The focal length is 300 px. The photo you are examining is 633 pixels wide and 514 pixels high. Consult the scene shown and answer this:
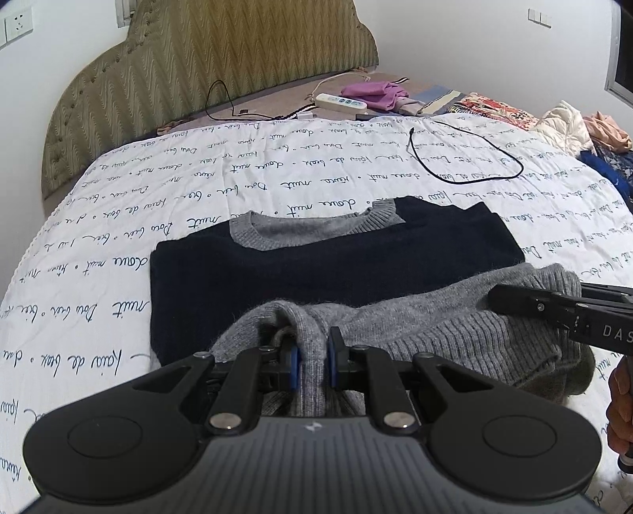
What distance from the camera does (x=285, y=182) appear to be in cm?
43.9

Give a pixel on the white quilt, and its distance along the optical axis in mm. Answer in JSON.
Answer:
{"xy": [158, 198], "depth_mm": 416}

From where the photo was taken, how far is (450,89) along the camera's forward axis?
135.6cm

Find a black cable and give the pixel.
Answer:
[465, 182]

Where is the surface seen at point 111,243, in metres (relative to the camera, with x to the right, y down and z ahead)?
(-0.277, -0.027, 0.339)

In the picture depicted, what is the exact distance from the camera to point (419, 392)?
80 millimetres

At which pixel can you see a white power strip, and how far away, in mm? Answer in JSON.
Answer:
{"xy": [340, 102], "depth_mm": 862}

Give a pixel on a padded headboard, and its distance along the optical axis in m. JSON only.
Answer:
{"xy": [198, 79], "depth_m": 0.819}

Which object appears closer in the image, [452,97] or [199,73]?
[199,73]

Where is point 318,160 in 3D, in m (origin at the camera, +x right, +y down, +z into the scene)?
(0.009, -0.178, 0.494)

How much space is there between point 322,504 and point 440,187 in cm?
47.6

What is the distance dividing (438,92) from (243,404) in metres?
1.658

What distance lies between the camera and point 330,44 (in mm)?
1289

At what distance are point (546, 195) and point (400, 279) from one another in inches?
17.28

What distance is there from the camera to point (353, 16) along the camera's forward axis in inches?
51.86

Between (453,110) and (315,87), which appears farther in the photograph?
(315,87)

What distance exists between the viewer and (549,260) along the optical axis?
12.67 inches

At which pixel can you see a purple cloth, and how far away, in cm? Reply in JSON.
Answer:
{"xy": [376, 93], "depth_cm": 90.3}

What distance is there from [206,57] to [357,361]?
3.570 ft

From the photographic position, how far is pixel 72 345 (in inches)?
8.79

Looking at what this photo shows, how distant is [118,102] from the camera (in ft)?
2.057
